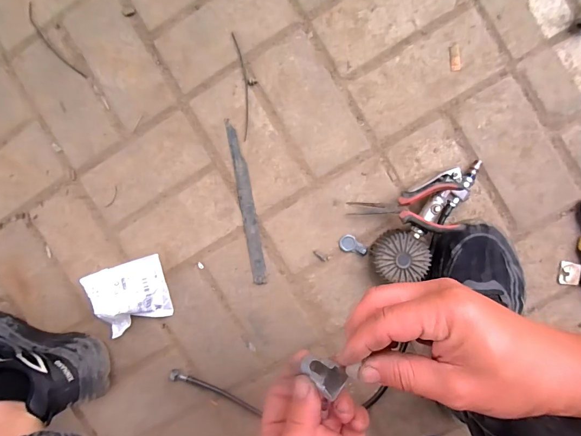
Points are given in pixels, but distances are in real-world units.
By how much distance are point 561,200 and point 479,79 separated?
0.193 m

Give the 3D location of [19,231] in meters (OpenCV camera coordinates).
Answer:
(-0.419, 0.021, 0.490)

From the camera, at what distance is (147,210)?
0.469 metres

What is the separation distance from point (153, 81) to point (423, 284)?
0.443 metres

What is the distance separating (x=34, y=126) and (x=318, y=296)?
0.488 metres

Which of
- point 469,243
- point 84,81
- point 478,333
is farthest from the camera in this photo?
point 84,81

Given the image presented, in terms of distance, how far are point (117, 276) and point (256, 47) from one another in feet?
1.218

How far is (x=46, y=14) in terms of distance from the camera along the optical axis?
1.504 ft

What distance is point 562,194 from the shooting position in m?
0.419

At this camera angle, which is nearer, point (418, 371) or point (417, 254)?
point (418, 371)

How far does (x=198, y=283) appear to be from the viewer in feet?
1.545

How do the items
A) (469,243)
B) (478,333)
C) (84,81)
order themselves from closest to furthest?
(478,333) → (469,243) → (84,81)

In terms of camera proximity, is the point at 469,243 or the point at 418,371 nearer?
the point at 418,371

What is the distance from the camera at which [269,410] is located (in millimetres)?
238

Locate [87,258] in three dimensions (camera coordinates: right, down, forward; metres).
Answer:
(-0.311, 0.063, 0.484)

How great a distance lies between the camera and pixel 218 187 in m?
0.456

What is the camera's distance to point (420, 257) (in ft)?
1.328

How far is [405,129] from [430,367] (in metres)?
0.330

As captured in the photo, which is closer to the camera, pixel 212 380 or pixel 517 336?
pixel 517 336

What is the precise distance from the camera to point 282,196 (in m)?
0.448

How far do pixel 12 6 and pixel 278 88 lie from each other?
40.8cm

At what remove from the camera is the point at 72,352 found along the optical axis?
0.448 meters

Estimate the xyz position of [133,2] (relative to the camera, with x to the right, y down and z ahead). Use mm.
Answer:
(-222, -304, 449)
